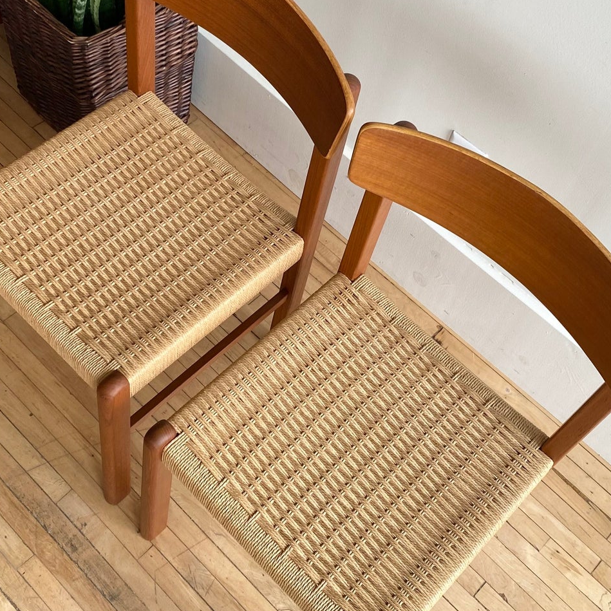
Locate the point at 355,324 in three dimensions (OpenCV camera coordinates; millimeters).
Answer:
(74, 28, 1229)

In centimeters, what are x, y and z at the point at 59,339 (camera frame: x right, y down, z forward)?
(-35, 5, 114)

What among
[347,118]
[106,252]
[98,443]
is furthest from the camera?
[98,443]

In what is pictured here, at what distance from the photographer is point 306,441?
1.12 meters

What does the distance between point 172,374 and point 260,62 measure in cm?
64

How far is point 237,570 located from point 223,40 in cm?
87

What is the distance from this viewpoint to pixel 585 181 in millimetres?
1279

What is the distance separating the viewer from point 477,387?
120cm

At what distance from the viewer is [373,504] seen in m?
1.09

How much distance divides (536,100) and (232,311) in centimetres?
56

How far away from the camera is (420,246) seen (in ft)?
5.31

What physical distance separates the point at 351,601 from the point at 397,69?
34.5 inches

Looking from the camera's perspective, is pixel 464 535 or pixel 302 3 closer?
pixel 464 535

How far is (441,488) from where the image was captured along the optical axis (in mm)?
1114

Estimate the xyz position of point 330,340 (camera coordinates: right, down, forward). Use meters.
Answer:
(0.04, 0.05, 1.21)

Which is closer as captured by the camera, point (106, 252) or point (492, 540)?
point (106, 252)

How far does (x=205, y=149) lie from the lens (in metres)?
1.34

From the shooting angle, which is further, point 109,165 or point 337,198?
point 337,198

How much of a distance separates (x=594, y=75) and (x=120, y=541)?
3.46 ft

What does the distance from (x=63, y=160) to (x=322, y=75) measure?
458 millimetres

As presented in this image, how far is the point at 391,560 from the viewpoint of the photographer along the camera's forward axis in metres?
1.05

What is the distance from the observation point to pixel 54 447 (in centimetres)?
147

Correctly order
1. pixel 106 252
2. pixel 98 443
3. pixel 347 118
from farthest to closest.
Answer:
pixel 98 443
pixel 106 252
pixel 347 118
